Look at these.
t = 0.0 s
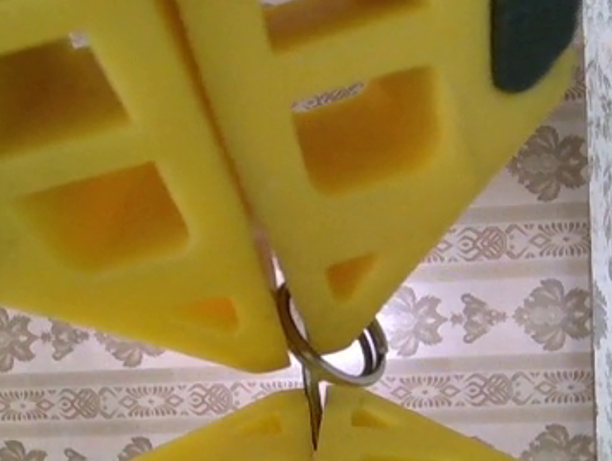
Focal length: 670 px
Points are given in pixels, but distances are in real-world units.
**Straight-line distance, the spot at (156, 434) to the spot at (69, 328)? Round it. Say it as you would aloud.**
Fourteen centimetres

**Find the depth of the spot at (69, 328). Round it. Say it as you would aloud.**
Sixty-eight centimetres

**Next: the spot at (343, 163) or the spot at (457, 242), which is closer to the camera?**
The spot at (343, 163)

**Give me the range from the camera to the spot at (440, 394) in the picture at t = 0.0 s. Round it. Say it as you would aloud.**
Sixty-six centimetres

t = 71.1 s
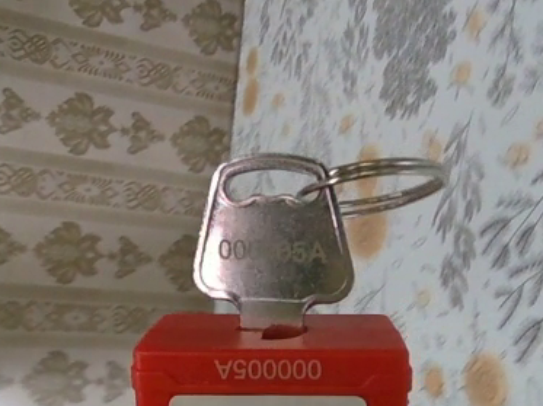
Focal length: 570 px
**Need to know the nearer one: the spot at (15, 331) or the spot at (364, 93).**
The spot at (364, 93)

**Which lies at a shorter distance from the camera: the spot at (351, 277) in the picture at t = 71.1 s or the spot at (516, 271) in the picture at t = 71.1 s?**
The spot at (351, 277) in the picture at t = 71.1 s

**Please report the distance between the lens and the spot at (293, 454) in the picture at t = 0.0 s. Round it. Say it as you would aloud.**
Seven centimetres

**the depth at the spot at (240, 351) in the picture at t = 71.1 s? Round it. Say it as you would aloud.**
Seven centimetres

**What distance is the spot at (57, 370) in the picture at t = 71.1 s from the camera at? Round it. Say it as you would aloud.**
Sixty centimetres

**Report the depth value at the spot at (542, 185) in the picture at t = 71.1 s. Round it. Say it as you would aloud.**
Twenty-eight centimetres

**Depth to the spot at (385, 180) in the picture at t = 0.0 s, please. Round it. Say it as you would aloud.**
Six centimetres

